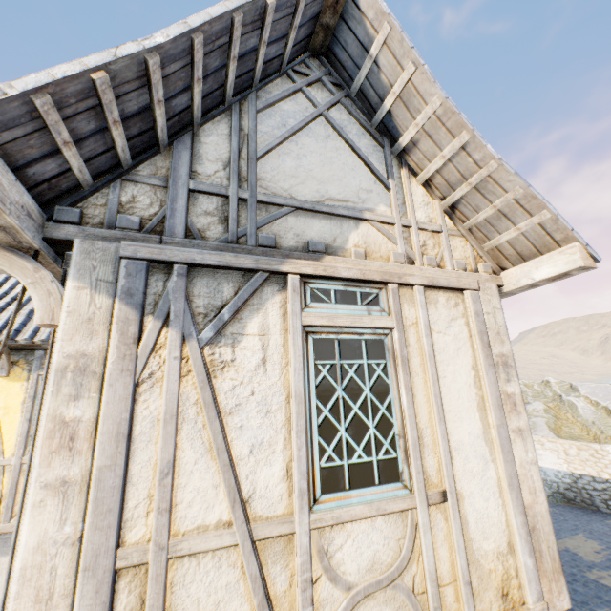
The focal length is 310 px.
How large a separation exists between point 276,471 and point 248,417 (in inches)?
16.5

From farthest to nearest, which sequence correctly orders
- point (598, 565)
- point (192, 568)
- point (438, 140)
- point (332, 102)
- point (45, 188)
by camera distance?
point (598, 565) > point (332, 102) > point (438, 140) > point (45, 188) > point (192, 568)

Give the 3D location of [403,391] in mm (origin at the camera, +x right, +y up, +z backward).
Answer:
(848, -749, -2648)

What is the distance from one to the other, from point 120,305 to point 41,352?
16.5 feet

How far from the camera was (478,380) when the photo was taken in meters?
3.02

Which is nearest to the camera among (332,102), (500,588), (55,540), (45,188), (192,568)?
(55,540)

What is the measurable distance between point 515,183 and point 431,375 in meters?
2.11

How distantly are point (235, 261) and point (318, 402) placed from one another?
1.30 metres

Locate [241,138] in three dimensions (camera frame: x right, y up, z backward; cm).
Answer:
(-63, 163, -299)

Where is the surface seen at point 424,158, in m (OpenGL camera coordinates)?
(1.36, 1.69, -3.50)

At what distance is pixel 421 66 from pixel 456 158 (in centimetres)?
95

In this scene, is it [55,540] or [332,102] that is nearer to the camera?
[55,540]

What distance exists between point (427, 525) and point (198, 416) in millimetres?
1963

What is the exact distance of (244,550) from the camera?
6.39 ft

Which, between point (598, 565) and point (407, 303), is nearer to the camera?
point (407, 303)

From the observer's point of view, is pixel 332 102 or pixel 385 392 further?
pixel 332 102

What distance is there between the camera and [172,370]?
208 cm

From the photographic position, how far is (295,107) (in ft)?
11.0

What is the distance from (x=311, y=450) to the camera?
2.29 meters

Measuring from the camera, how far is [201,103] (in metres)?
2.70

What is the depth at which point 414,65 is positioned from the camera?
9.86ft

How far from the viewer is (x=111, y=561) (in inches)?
67.4

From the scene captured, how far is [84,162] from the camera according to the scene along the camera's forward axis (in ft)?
7.06
